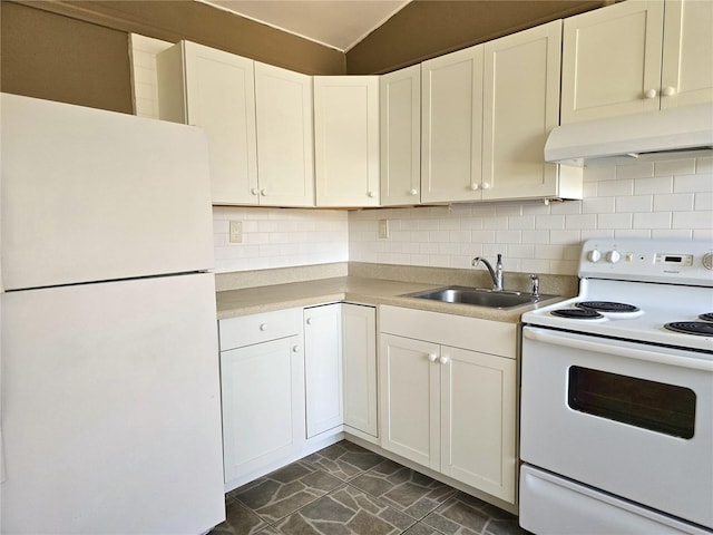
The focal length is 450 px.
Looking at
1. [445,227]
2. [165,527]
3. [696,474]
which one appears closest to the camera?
[696,474]

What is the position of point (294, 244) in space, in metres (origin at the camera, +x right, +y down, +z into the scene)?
(-0.41, -0.15, 2.99)

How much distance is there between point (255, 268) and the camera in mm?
2787

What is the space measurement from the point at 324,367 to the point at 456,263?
971mm

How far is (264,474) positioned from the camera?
7.66 ft

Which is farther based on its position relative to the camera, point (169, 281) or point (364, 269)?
point (364, 269)

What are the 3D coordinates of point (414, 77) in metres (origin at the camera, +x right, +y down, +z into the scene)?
(0.32, -1.03, 2.48)

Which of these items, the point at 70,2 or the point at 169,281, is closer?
the point at 169,281

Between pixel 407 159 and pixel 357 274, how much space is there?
39.2 inches

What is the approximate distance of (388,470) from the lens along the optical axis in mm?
2365

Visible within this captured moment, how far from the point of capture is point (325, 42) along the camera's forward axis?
3.04 meters

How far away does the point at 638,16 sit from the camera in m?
1.73

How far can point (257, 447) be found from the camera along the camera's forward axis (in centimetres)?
219

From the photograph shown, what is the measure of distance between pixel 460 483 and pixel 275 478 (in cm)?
92

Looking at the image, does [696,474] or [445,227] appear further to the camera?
[445,227]

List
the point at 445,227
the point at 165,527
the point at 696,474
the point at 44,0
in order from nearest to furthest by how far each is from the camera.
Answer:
1. the point at 696,474
2. the point at 165,527
3. the point at 44,0
4. the point at 445,227

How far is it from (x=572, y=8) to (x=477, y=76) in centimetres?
50

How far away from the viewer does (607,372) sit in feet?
5.25

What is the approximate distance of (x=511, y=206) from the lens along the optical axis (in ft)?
7.89

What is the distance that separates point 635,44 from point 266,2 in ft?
6.13

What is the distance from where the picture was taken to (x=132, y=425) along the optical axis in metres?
1.57

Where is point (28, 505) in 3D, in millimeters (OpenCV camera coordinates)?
(-985, 714, 1364)

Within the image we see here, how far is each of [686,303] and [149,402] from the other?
2.08 meters
